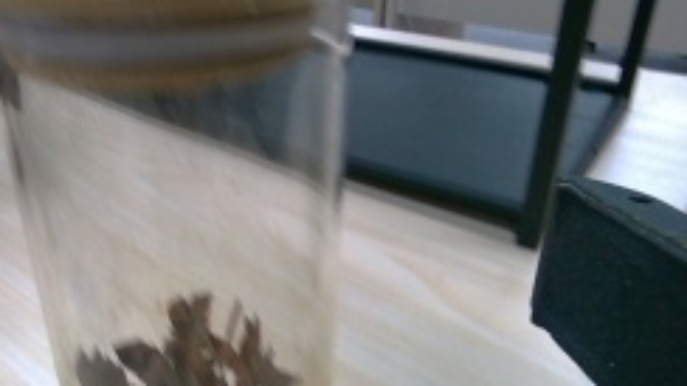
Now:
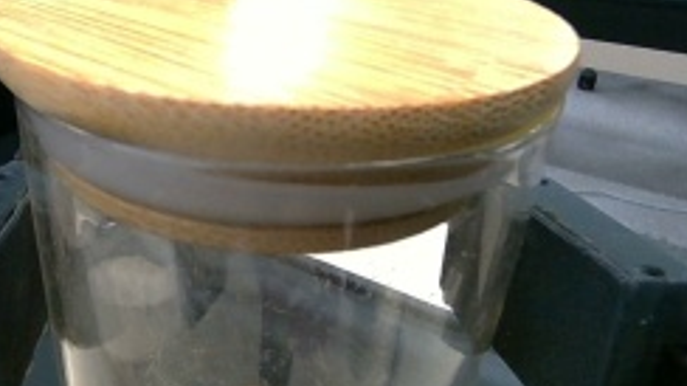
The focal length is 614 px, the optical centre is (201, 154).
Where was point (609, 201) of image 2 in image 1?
hidden
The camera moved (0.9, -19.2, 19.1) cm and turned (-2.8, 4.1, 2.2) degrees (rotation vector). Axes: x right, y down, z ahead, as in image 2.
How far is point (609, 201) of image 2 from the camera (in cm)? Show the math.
In image 1: hidden, so can't triangulate
Estimated depth ≈ 147.1 cm
